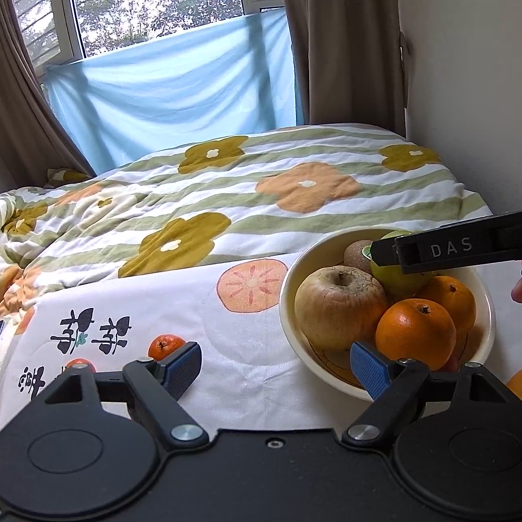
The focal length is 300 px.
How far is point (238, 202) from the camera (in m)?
0.795
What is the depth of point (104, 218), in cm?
87.4
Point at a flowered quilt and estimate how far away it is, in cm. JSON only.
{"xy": [240, 192], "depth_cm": 83.3}
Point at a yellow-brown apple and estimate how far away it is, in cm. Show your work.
Position in the image: (339, 307)
Opposite edges: (294, 316), (387, 299)
Apparent size = √((387 − 294)² + (316 − 299)²) = 95 px
Actual size ≈ 7.2 cm
Depth = focal length × actual size / apparent size = 300 × 7.2 / 95 = 22.7 cm
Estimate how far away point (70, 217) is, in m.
0.899
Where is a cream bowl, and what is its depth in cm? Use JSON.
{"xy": [292, 321], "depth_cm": 24.8}
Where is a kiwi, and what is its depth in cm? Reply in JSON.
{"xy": [356, 255], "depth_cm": 28.3}
